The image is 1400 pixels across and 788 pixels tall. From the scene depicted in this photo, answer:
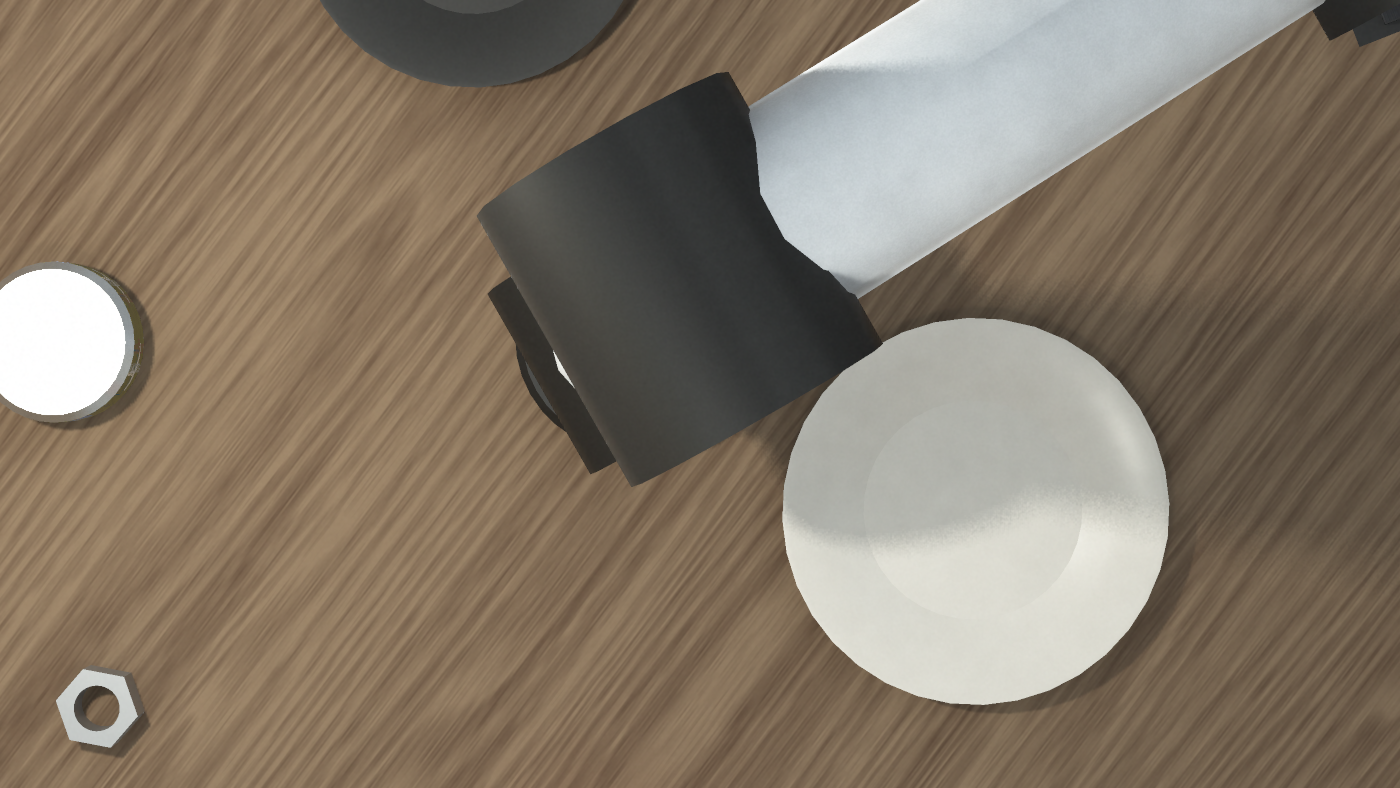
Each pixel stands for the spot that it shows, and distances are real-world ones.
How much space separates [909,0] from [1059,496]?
0.279m

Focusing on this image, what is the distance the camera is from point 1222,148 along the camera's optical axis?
59.84 inches

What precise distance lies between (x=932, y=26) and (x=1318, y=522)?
2.348 feet

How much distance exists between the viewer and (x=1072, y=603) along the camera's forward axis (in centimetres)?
151.4

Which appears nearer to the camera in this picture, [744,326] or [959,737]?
[744,326]

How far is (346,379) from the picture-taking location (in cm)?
151.9

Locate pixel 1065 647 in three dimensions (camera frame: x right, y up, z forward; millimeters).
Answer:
(196, -136, 1509)

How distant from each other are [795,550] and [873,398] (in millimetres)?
91

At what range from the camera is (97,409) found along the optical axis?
4.879 ft

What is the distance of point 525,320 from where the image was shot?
131.1 centimetres

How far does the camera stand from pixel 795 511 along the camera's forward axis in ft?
4.934

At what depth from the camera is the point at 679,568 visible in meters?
1.522

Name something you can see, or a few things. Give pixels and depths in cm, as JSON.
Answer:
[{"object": "nut", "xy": [77, 717], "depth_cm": 150.4}, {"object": "plate", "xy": [975, 511], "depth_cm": 151.8}]

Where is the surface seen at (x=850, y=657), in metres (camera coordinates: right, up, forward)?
(0.080, -0.141, 1.504)

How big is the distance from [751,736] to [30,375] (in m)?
0.429

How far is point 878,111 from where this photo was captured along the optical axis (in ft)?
2.854

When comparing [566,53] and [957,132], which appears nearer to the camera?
[957,132]
